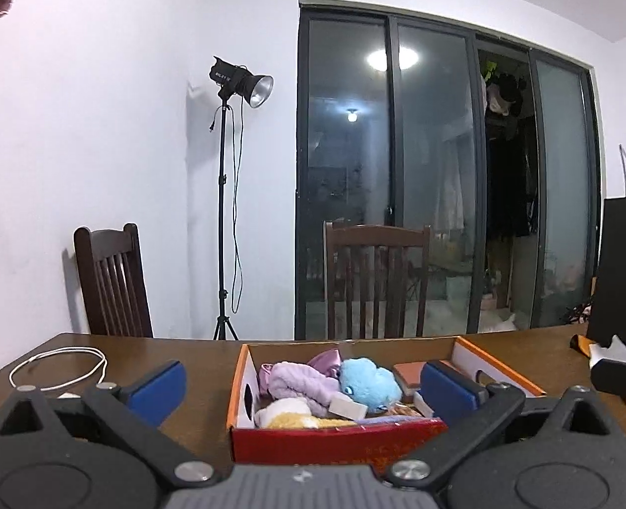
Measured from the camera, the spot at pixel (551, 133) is 2.17 m away.
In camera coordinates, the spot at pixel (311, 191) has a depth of 2.13 m.
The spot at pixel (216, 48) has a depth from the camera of 1.86 m.
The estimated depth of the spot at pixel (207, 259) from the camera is 1.97 m.
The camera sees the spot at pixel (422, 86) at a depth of 2.11 m.
